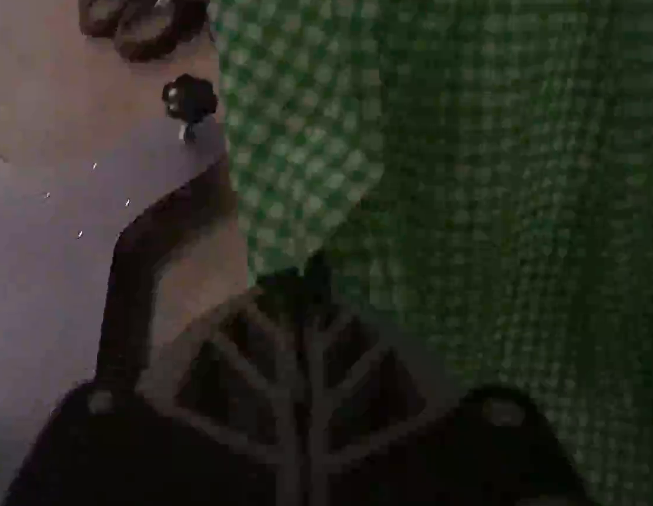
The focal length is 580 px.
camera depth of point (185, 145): 65 centimeters
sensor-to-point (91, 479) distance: 7 centimeters
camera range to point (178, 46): 83 centimeters
